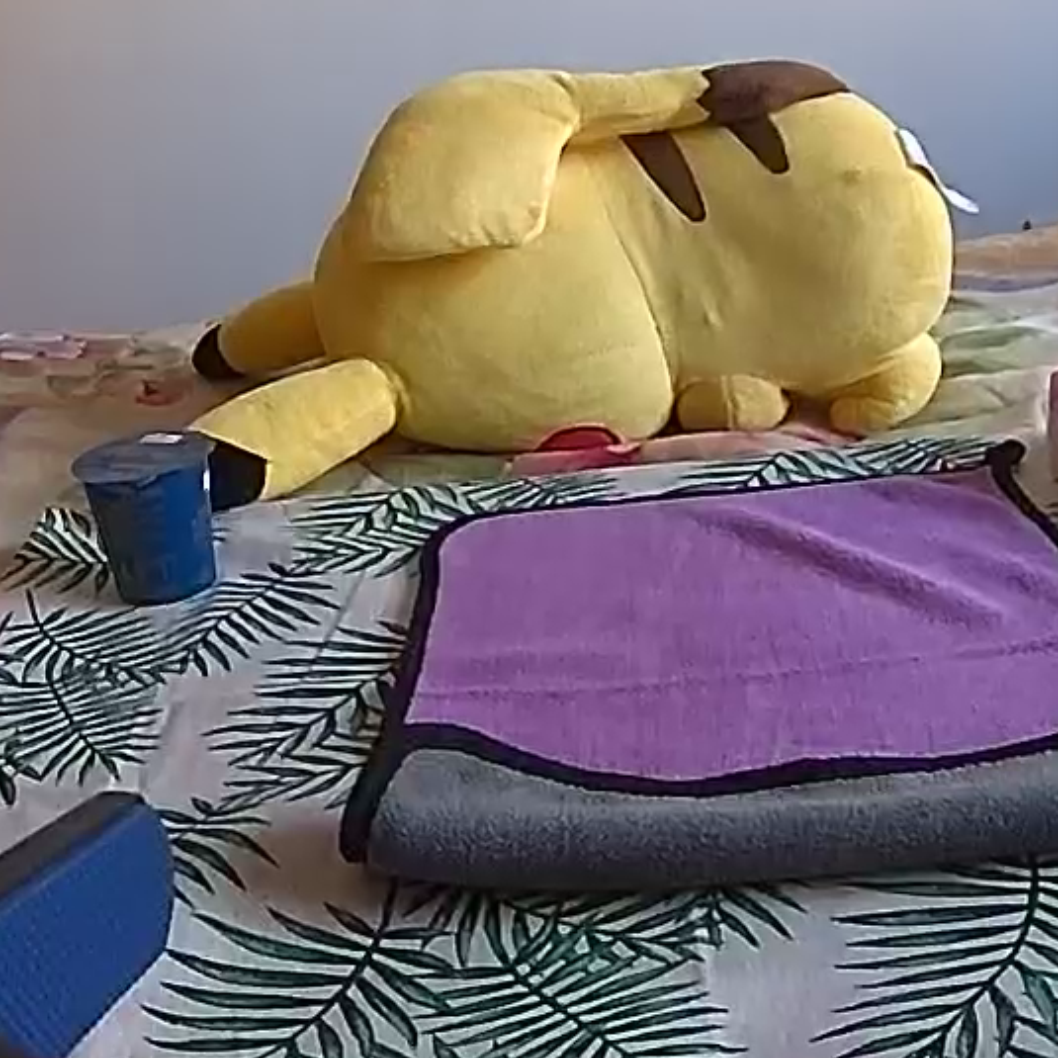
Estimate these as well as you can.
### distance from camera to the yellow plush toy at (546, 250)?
0.834 metres or so.

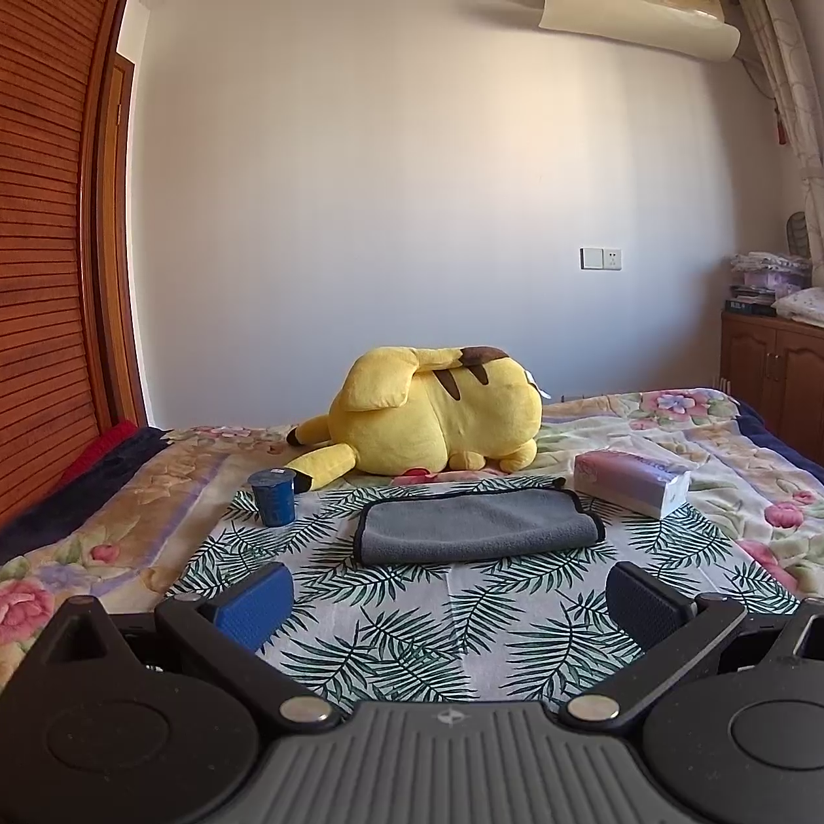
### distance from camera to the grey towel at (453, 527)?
0.604 metres or so.

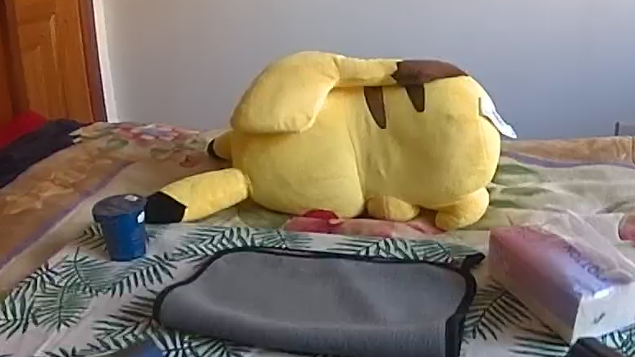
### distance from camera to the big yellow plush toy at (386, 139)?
0.819 metres or so.

